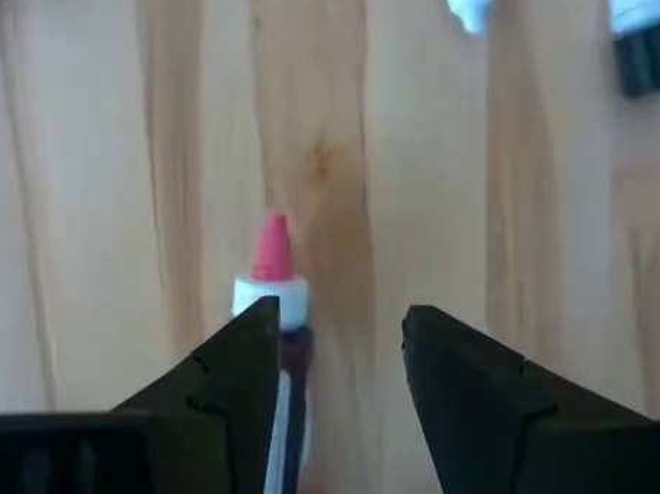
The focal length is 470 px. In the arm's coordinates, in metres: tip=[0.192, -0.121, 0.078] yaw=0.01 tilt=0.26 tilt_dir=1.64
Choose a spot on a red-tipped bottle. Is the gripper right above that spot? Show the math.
Red-tipped bottle: pixel (274, 268)
Spot straight below the gripper: (331, 266)
Error right in the image ~ -0.023 m
Error up in the image ~ 0.001 m
Image right, in the arm's axes = (cos(yaw), sin(yaw)) = (cos(0.01), sin(0.01)) = (1.000, 0.010)
Image up, in the arm's axes = (-sin(yaw), cos(yaw)) = (-0.010, 1.000)
Move = error right * image right + error up * image up = -0.023 * (1.000, 0.010) + 0.001 * (-0.010, 1.000) = (-0.023, 0.001) m
New position = tip + move = (0.192, -0.121) + (-0.023, 0.001) = (0.169, -0.120) m
Length of the move = sqrt((-0.023)**2 + 0.001**2) = 0.023 m
Lined up (within 0.02 m)? 0.023 >= 0.02, so no
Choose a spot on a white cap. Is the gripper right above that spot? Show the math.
White cap: pixel (649, 5)
Spot straight below the gripper: (331, 266)
Error right in the image ~ 0.109 m
Error up in the image ~ 0.095 m
Image right, in the arm's axes = (cos(yaw), sin(yaw)) = (cos(0.01), sin(0.01)) = (1.000, 0.010)
Image up, in the arm's axes = (-sin(yaw), cos(yaw)) = (-0.010, 1.000)
Move = error right * image right + error up * image up = 0.109 * (1.000, 0.010) + 0.095 * (-0.010, 1.000) = (0.108, 0.096) m
New position = tip + move = (0.192, -0.121) + (0.108, 0.096) = (0.300, -0.025) m
Length of the move = sqrt(0.108**2 + 0.096**2) = 0.144 m
Lined up (within 0.02 m)? 0.144 >= 0.02, so no
